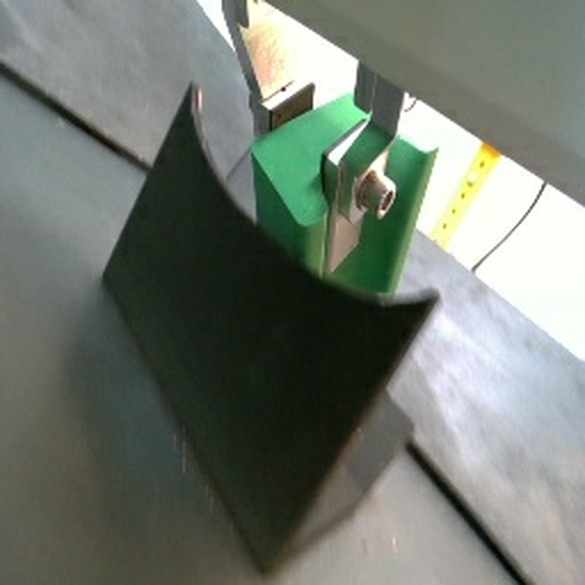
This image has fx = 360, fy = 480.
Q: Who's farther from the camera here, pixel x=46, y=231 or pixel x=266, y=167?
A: The more distant is pixel x=46, y=231.
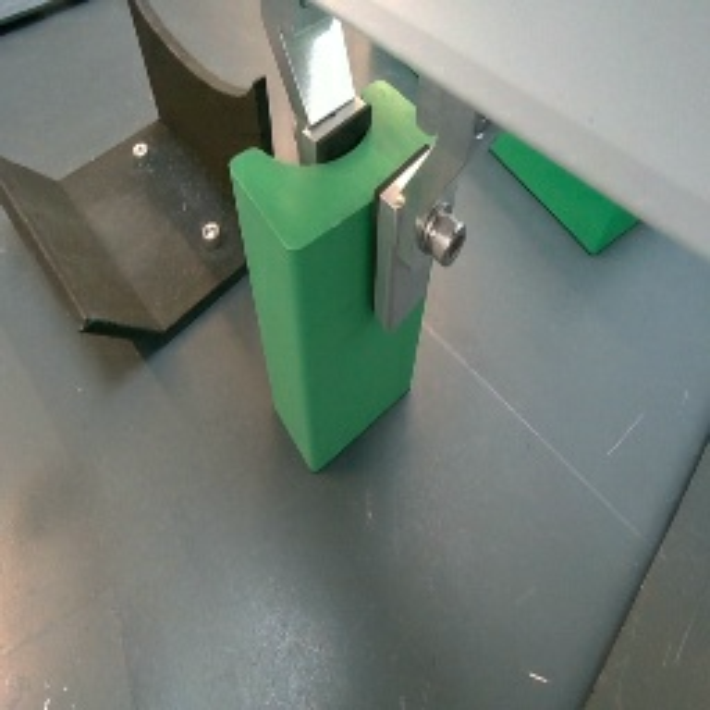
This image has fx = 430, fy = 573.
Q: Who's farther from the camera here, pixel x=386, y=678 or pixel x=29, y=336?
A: The more distant is pixel x=29, y=336.
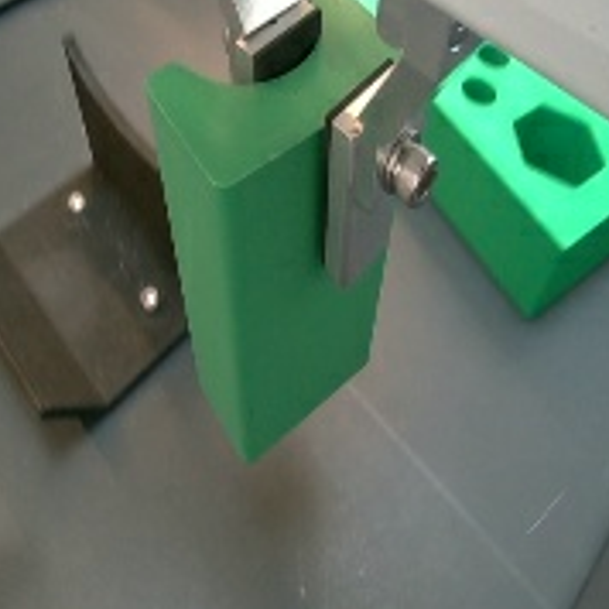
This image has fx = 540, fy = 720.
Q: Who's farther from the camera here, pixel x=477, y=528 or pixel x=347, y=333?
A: The more distant is pixel x=477, y=528.
